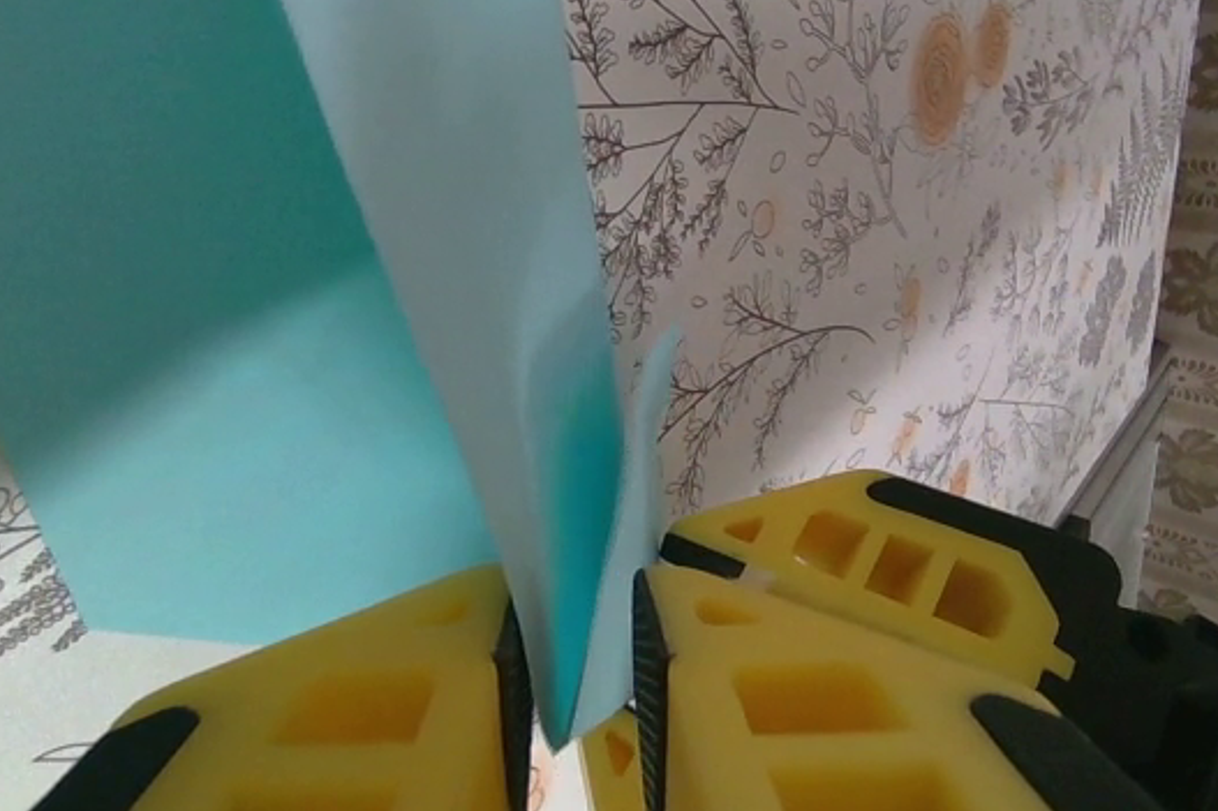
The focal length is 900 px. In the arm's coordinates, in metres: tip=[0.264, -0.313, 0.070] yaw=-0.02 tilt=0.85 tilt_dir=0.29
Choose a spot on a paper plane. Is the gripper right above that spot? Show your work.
Paper plane: at (169, 183)
Going straight down, the gripper lands at: (314, 466)
Offset right in the image ≈ -0.016 m
Offset up in the image ≈ 0.043 m
Image right, in the arm's axes = (cos(yaw), sin(yaw)) = (cos(-0.02), sin(-0.02)) = (1.000, -0.020)
Image up, in the arm's axes = (-sin(yaw), cos(yaw)) = (0.020, 1.000)
Move = offset right · image right + offset up · image up = -0.016 · (1.000, -0.020) + 0.043 · (0.020, 1.000) = (-0.015, 0.043) m
Target = tip + move = (0.264, -0.313) + (-0.015, 0.043) = (0.249, -0.270) m
Length of the move = √((-0.015)² + 0.043²) = 0.046 m
Lined up (within 0.02 m)? 0.046 ≥ 0.02, so no
